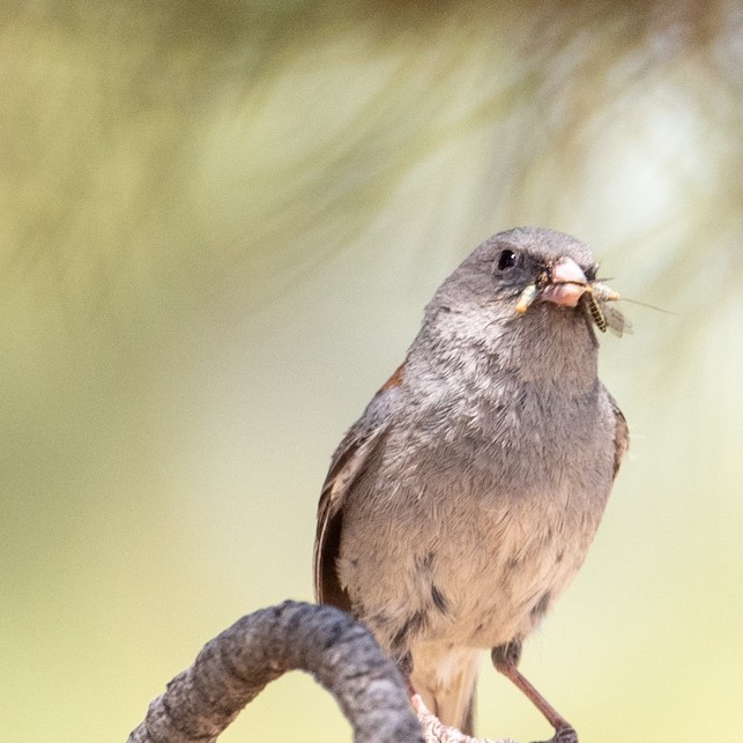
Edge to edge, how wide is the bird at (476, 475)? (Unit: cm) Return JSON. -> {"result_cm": 5.8}
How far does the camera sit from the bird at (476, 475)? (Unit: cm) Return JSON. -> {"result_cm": 42.2}
